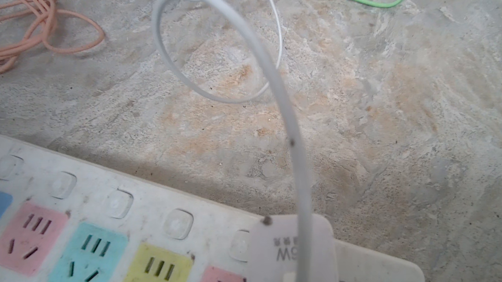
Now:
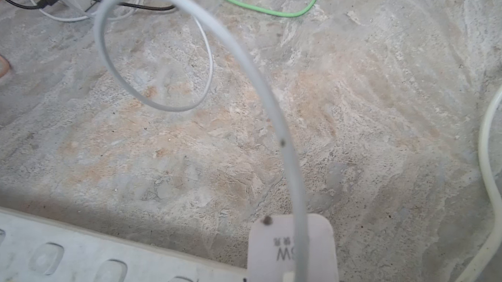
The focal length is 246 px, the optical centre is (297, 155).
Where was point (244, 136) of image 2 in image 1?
[344, 123]
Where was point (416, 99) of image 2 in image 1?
out of view
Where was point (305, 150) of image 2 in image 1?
[407, 143]
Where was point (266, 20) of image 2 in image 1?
[357, 8]
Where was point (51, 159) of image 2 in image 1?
[154, 127]
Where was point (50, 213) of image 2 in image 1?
[158, 180]
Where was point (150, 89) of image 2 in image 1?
[245, 67]
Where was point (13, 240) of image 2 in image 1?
[145, 202]
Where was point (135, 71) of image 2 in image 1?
[228, 48]
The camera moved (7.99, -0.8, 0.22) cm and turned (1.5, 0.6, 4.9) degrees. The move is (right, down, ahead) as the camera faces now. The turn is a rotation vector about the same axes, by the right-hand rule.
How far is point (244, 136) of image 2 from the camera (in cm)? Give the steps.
In image 1: (344, 123)
Lens distortion: small
Corrected for the turn = (344, 123) rotated by (-1.5, -0.6, -4.9) degrees = (339, 126)
Parallax in x = 339 − 244 = 95 px
Pixels from centre = 339 − 297 = 42 px
Depth = (focal length × move right − pixels from centre × move ahead) ÷ parallax = (246 × 7.99 − 42 × 0.22) ÷ 95 = (1965.54 − 9.24) ÷ 95 = 1956.3 ÷ 95 = 20.6 cm
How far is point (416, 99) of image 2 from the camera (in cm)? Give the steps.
In image 1: out of view, so can't triangulate
Depth by eye ≈ 21.3 cm
